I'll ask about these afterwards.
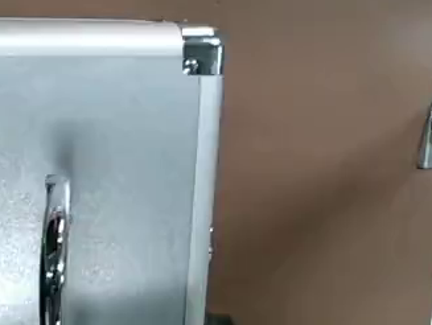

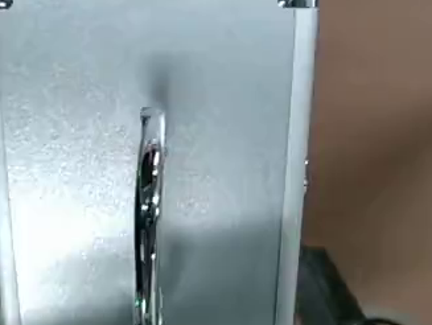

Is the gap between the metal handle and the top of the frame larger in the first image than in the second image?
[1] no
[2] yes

[2] yes

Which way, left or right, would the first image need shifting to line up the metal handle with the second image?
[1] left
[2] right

[2] right

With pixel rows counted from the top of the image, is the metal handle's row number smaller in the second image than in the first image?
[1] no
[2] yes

[2] yes

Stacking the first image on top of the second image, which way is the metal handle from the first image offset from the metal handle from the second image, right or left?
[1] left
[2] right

[1] left

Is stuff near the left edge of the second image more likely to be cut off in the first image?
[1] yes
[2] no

[1] yes

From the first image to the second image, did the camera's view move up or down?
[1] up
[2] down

[2] down

